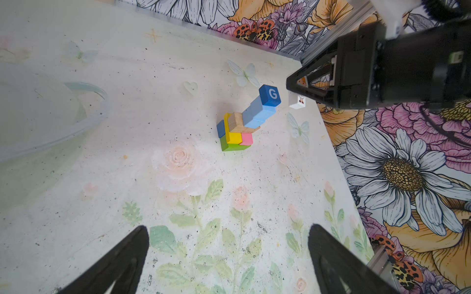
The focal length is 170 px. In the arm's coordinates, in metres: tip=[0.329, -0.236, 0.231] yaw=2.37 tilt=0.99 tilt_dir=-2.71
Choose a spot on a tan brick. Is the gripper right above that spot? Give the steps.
Tan brick: pixel (237, 123)
Spot straight below the gripper: (162, 228)
Offset right in the image ≈ 0.097 m
Offset up in the image ≈ 0.168 m
Image right, in the arm's axes = (cos(yaw), sin(yaw)) = (cos(2.37), sin(2.37)) = (-0.717, 0.697)
Image up, in the arm's axes = (-sin(yaw), cos(yaw)) = (-0.697, -0.717)
Move = offset right * image right + offset up * image up = 0.097 * (-0.717, 0.697) + 0.168 * (-0.697, -0.717) = (-0.187, -0.053) m
Goal = tip + move = (0.329, -0.236) + (-0.187, -0.053) = (0.142, -0.289) m
Length of the move = sqrt((-0.187)^2 + (-0.053)^2) = 0.194 m
Lined up (within 0.02 m)? 0.194 >= 0.02, so no
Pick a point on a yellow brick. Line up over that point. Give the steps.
Yellow brick: pixel (233, 137)
Spot straight below the gripper: (162, 228)
Offset right in the image ≈ 0.106 m
Offset up in the image ≈ 0.155 m
Image right, in the arm's axes = (cos(yaw), sin(yaw)) = (cos(2.37), sin(2.37)) = (-0.717, 0.697)
Image up, in the arm's axes = (-sin(yaw), cos(yaw)) = (-0.697, -0.717)
Move = offset right * image right + offset up * image up = 0.106 * (-0.717, 0.697) + 0.155 * (-0.697, -0.717) = (-0.184, -0.037) m
Goal = tip + move = (0.329, -0.236) + (-0.184, -0.037) = (0.145, -0.273) m
Length of the move = sqrt((-0.184)^2 + (-0.037)^2) = 0.188 m
Lined up to begin with (within 0.02 m)? 0.188 >= 0.02, so no
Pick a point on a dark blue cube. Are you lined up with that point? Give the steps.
Dark blue cube: pixel (270, 95)
Spot straight below the gripper: (162, 228)
Offset right in the image ≈ 0.113 m
Offset up in the image ≈ 0.182 m
Image right, in the arm's axes = (cos(yaw), sin(yaw)) = (cos(2.37), sin(2.37)) = (-0.717, 0.697)
Image up, in the arm's axes = (-sin(yaw), cos(yaw)) = (-0.697, -0.717)
Move = offset right * image right + offset up * image up = 0.113 * (-0.717, 0.697) + 0.182 * (-0.697, -0.717) = (-0.208, -0.052) m
Goal = tip + move = (0.329, -0.236) + (-0.208, -0.052) = (0.121, -0.288) m
Length of the move = sqrt((-0.208)^2 + (-0.052)^2) = 0.214 m
Lined up (within 0.02 m)? 0.214 >= 0.02, so no
